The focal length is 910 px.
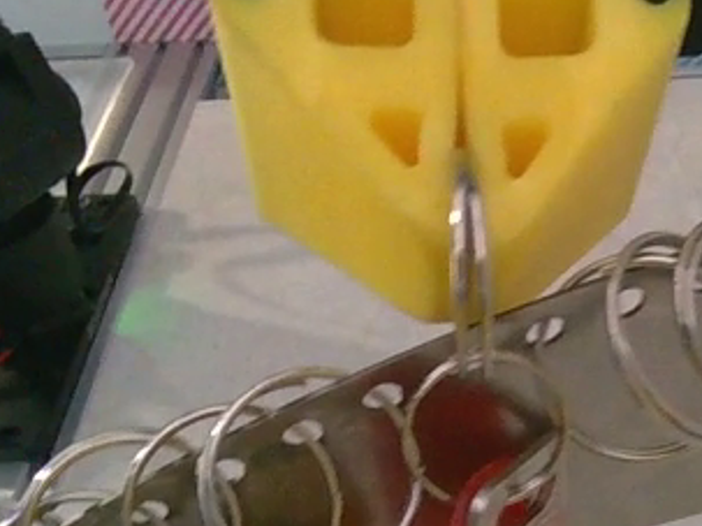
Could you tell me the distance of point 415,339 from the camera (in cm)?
46.6

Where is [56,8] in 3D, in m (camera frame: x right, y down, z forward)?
(-0.218, -0.189, 0.741)

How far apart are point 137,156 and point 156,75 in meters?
0.110

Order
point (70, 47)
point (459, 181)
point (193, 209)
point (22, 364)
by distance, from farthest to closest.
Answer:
point (70, 47) → point (193, 209) → point (22, 364) → point (459, 181)

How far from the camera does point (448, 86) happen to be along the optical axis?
0.093 m

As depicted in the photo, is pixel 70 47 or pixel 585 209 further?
pixel 70 47

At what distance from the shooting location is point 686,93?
2.041 feet

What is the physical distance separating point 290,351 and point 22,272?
13.4 centimetres

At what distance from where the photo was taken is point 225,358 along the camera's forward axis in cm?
47.4

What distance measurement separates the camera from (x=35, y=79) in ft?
1.421

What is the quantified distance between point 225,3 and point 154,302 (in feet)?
1.416

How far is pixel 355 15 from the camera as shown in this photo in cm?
10.1

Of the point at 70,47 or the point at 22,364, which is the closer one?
the point at 22,364

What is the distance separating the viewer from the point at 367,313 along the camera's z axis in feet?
1.596

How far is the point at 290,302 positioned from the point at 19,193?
0.143 meters

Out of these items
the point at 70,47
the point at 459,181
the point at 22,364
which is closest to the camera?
the point at 459,181

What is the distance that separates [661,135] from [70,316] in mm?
377

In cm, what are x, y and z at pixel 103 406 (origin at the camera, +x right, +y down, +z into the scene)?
(-12.0, 7.1, 45.9)

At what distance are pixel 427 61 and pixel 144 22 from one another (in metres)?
0.692

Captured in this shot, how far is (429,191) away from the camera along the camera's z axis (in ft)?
0.296

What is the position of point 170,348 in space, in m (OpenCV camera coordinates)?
(-0.092, 0.045, 0.484)

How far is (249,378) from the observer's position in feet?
1.509

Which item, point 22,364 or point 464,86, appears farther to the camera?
point 22,364
